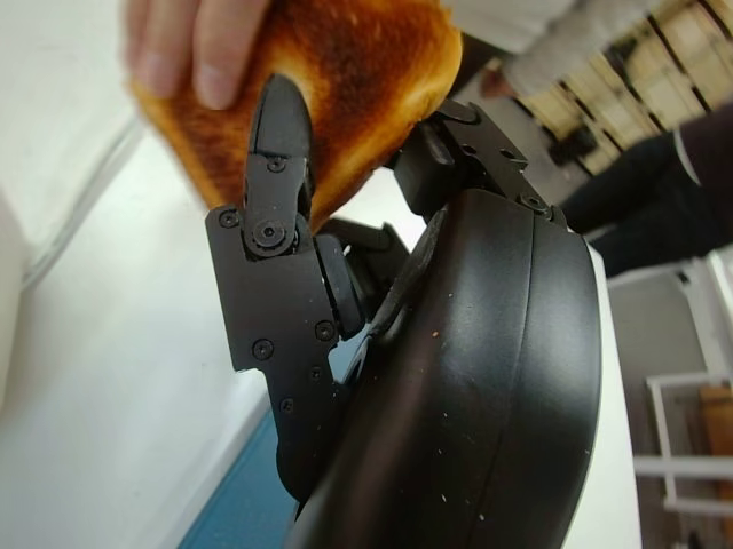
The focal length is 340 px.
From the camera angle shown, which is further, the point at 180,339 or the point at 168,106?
the point at 180,339

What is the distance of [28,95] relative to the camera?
19.9 cm

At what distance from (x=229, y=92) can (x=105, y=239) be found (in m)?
0.142

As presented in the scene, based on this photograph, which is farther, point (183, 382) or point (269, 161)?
point (183, 382)

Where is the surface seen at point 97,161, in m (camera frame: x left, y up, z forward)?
(0.155, 0.065, 0.206)

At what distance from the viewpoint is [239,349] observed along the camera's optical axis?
0.071m

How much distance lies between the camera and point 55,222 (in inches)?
7.28

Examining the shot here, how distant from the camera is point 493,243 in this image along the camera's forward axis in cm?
6.9

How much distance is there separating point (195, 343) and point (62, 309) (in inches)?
2.63

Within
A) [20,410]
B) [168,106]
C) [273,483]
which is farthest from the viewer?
[273,483]

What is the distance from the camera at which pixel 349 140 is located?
0.101 m

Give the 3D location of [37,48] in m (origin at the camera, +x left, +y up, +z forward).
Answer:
(0.202, 0.140, 0.211)

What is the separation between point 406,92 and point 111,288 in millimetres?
185

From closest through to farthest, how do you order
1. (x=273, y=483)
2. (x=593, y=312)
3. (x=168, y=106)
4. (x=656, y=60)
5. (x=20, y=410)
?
1. (x=593, y=312)
2. (x=168, y=106)
3. (x=20, y=410)
4. (x=273, y=483)
5. (x=656, y=60)

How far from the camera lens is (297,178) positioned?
8.1 cm

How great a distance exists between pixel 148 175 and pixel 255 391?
15.4cm

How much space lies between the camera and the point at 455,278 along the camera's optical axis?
0.064 metres

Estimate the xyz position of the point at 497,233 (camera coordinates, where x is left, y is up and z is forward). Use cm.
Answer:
(-3.0, 0.7, 7.1)

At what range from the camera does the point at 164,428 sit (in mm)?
182

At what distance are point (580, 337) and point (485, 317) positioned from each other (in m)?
0.019

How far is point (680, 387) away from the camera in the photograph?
2.073 m

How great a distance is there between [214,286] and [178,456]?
0.096m

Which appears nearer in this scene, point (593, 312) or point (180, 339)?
point (593, 312)
